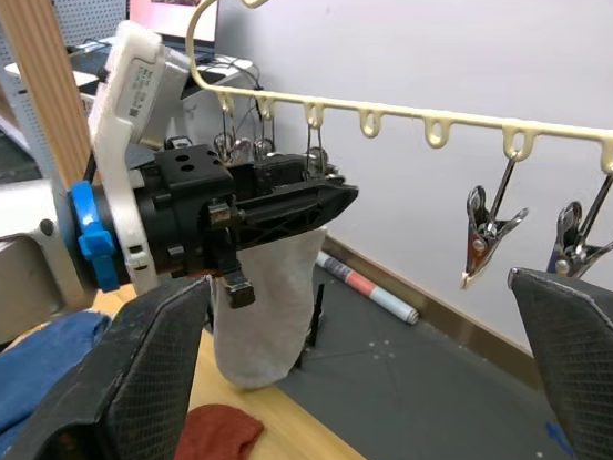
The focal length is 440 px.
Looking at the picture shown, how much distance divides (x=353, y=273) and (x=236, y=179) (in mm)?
1176

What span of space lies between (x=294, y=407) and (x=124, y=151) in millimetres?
263

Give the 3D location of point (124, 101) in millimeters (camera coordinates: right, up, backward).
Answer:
(-68, 48, -164)

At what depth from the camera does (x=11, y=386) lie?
1.160ft

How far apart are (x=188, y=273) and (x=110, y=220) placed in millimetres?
42

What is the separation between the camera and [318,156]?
239 mm

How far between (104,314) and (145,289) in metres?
0.264

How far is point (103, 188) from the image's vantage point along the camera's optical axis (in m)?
0.180

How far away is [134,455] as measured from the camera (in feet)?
0.212

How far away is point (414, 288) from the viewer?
1.263 metres

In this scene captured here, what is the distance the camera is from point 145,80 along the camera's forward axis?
0.165m

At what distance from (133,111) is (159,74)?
0.017 m

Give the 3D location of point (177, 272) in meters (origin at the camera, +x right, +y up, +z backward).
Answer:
(-0.059, -0.019, -0.199)

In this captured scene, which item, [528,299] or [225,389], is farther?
[225,389]

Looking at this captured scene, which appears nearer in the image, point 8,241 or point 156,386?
point 156,386

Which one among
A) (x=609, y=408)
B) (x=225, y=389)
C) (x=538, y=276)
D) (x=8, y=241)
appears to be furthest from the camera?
(x=225, y=389)

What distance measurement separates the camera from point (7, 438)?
32.0cm

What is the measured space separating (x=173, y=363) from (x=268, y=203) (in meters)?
0.137

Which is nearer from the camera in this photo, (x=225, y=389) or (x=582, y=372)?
(x=582, y=372)

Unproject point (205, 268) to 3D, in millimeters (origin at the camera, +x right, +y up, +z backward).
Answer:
(-47, -18, -204)

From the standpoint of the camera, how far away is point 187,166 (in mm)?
195

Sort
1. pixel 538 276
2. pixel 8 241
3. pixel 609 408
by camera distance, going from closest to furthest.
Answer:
pixel 609 408 → pixel 538 276 → pixel 8 241

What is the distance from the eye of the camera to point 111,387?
62 millimetres
